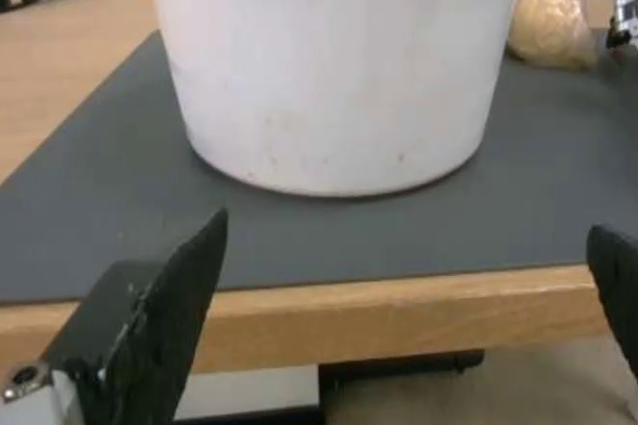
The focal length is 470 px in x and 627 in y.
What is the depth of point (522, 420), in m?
1.21
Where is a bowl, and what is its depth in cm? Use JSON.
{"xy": [331, 45], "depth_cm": 19.3}
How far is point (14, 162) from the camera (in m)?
0.27
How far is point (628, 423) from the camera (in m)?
1.21
